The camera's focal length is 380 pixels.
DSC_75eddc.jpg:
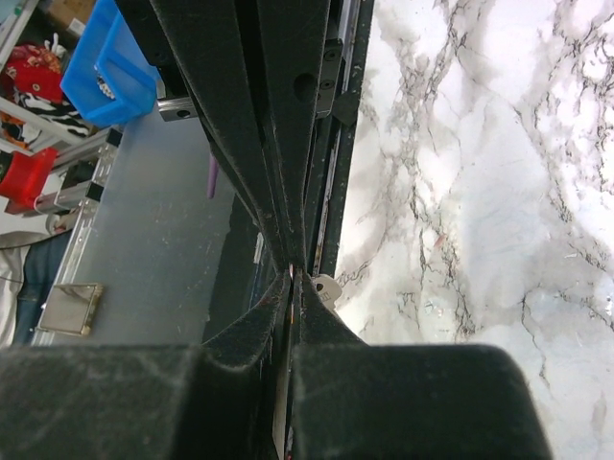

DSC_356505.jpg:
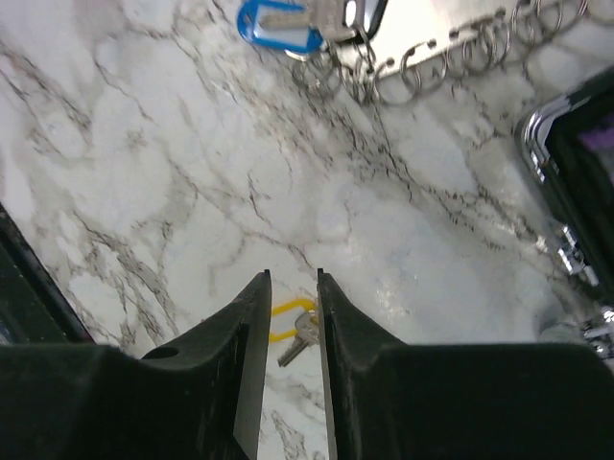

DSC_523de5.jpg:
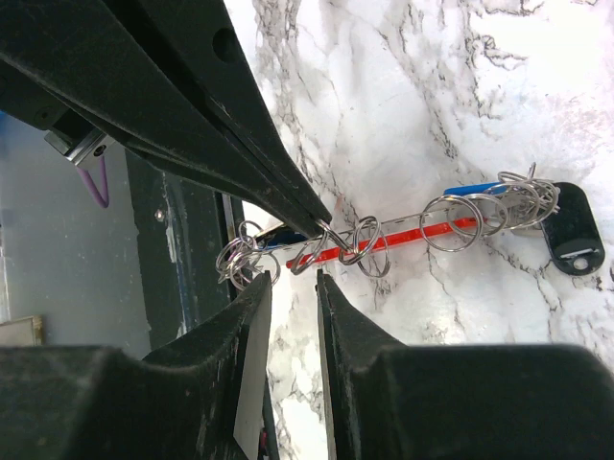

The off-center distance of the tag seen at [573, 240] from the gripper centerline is 14 cm to the right.
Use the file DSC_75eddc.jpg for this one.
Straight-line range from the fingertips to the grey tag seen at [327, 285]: 4 cm.
